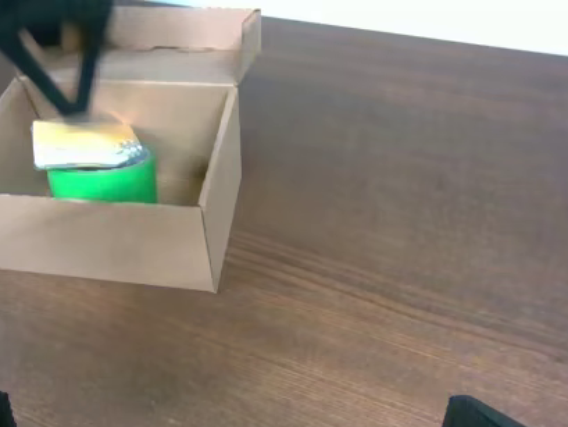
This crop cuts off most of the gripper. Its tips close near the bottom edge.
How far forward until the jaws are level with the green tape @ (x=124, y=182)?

Measured along the approach axis, the fingertips are short of the green tape @ (x=124, y=182) by 266 mm.

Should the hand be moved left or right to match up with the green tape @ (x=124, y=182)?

The green tape @ (x=124, y=182) lies to the gripper's left.

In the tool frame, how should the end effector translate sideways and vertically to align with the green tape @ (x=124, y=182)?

To line the gripper up with the green tape @ (x=124, y=182) in its own frame, it should move 83 mm left and 27 mm down.

